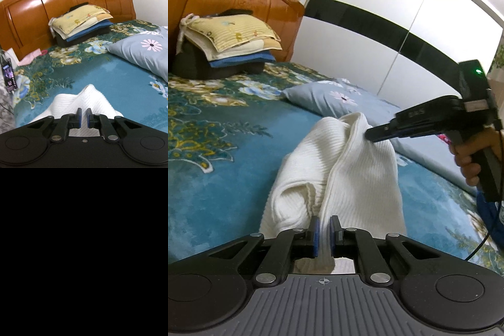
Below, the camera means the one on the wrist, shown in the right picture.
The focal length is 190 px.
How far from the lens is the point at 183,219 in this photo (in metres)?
0.144

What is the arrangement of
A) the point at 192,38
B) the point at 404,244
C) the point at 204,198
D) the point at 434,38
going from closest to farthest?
1. the point at 404,244
2. the point at 204,198
3. the point at 192,38
4. the point at 434,38

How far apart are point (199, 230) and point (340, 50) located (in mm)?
1991

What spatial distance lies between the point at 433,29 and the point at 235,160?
221.4 centimetres

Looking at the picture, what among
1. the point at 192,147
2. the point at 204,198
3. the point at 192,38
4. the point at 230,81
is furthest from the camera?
the point at 230,81

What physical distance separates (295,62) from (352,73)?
59.3 centimetres

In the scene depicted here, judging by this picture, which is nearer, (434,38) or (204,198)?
(204,198)

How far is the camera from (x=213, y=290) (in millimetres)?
44

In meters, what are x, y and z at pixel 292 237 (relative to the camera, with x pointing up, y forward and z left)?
(-0.034, 0.090, 0.021)

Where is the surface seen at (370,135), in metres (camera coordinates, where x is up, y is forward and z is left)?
(0.041, 0.240, -0.043)

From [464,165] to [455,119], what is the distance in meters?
0.068

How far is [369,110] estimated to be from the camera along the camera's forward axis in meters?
0.750

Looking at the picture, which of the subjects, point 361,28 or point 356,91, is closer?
point 356,91

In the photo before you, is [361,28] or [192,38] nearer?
[192,38]

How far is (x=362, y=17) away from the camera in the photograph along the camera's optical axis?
1514mm

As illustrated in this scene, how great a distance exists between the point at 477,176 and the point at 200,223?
33.2cm

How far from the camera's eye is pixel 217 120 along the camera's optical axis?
321mm

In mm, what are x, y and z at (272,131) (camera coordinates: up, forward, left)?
(75, 377, 128)

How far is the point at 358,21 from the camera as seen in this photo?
1535mm

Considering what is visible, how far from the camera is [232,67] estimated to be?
0.576 m

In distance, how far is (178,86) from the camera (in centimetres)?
37.4

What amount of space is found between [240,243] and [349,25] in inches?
83.15

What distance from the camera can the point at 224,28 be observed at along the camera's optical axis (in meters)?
0.421
